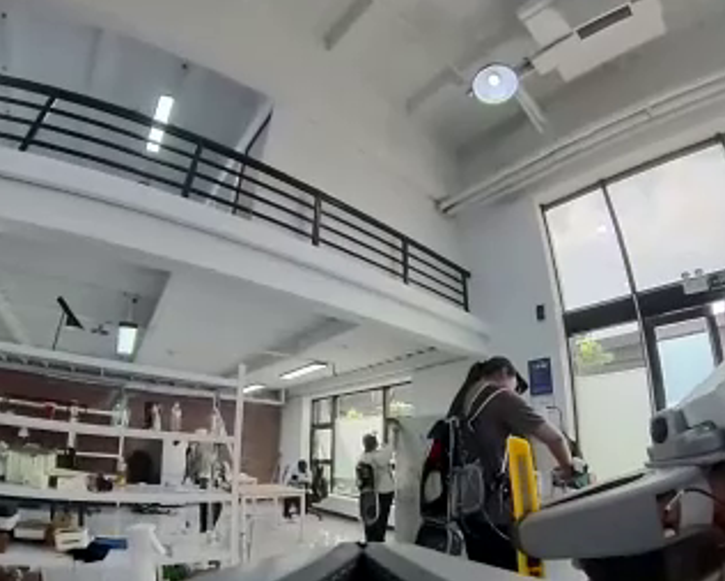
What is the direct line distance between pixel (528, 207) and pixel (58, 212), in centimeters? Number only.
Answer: 540.2
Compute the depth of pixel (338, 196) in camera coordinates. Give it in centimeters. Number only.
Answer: 420.3
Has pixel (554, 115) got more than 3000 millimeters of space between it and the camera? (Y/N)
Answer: Y
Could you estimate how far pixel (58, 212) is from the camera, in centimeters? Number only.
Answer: 191.3
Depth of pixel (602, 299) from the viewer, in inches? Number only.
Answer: 154.9
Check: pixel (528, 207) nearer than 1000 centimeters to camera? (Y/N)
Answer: Y
